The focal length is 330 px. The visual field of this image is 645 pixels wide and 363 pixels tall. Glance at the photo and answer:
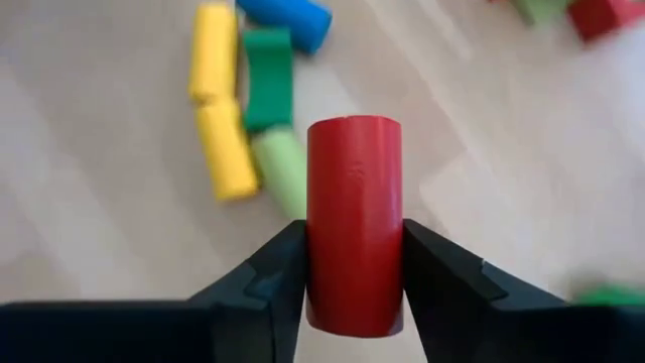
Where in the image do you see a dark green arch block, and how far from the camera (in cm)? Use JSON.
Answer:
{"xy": [266, 86], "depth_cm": 21.6}

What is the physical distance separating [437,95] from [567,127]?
0.094 meters

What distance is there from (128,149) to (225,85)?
0.302ft

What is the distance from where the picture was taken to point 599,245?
0.225 meters

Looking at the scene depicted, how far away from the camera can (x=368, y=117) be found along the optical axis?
0.088 meters

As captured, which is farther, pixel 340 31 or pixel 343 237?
pixel 340 31

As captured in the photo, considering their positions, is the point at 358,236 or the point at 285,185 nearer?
the point at 358,236

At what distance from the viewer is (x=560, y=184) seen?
227mm

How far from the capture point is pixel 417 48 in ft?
0.769

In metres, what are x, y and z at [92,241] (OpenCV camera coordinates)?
(-0.165, 0.045, 0.234)

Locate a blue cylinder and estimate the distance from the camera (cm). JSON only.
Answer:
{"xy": [287, 18], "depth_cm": 21.2}

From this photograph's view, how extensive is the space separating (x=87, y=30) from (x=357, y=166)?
0.264m

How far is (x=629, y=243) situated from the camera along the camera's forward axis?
0.736 ft

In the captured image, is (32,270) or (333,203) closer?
(333,203)

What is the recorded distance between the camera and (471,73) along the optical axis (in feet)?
0.763

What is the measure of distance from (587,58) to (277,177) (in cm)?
23.5

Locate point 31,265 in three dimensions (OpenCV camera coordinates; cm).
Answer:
(-21.0, 6.3, 23.4)

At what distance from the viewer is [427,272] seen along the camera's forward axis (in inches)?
3.13

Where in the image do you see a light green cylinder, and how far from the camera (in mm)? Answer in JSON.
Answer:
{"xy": [284, 171], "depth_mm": 206}

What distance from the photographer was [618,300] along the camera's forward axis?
21.5 cm
